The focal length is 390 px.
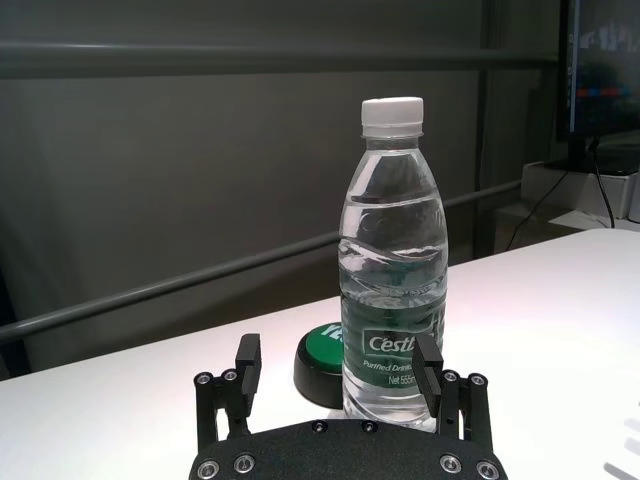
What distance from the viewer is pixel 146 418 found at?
1.023 feet

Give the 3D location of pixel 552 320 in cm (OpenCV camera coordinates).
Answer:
(24.9, 8.6, 41.0)

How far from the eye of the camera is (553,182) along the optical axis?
102.8 cm

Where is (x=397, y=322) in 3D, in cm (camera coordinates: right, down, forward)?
(4.5, 4.6, 21.8)

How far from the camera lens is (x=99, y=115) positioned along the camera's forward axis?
706 mm

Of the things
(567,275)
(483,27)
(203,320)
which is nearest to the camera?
(567,275)

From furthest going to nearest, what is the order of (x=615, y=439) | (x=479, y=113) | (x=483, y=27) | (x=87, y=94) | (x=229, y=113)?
(x=479, y=113)
(x=483, y=27)
(x=229, y=113)
(x=87, y=94)
(x=615, y=439)

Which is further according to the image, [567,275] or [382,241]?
[567,275]

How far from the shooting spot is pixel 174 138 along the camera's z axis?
78.3cm

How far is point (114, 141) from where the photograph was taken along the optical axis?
729 mm

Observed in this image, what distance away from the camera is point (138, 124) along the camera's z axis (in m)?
0.742

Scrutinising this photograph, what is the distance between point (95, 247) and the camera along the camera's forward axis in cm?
75.9

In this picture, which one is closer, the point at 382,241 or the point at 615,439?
the point at 382,241

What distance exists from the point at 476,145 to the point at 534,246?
29.60 inches

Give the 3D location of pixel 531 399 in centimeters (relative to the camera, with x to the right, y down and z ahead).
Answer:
(17.0, 12.7, 30.7)

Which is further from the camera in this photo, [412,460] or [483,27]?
[483,27]

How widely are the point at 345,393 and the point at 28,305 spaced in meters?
0.726

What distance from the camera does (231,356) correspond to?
38.4 cm

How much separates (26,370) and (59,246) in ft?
0.870

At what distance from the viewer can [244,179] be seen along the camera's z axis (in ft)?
2.897

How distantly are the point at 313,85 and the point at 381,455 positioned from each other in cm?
91.4

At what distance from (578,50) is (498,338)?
0.712 metres
